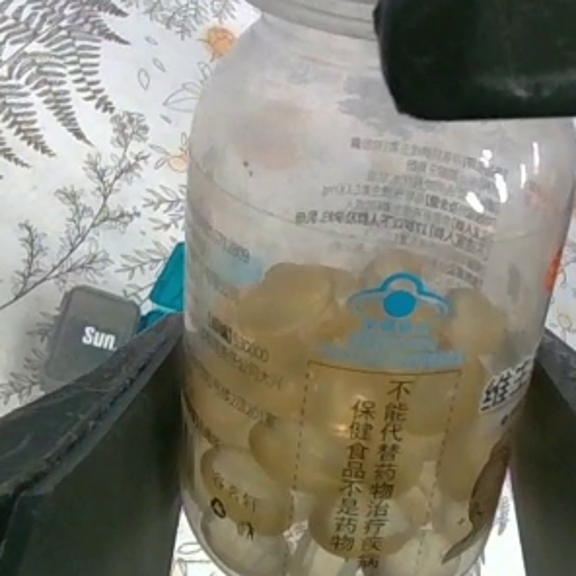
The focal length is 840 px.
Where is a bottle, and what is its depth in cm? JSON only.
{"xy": [376, 220], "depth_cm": 9.0}
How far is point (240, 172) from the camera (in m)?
0.093
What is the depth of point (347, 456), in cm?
10.0
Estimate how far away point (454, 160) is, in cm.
8.7
